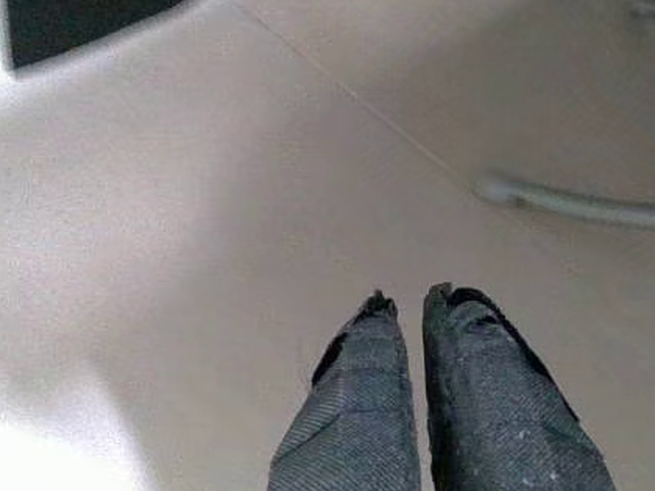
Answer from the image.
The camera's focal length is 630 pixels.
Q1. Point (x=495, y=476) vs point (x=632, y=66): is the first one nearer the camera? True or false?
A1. True.

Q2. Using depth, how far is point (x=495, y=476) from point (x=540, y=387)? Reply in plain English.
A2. 14 millimeters or so.

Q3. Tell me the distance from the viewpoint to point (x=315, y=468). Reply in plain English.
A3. 64 millimeters from the camera.

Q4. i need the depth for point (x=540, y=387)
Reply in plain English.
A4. It's roughly 70 millimeters from the lens.

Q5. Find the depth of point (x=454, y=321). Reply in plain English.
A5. The depth is 85 millimeters.

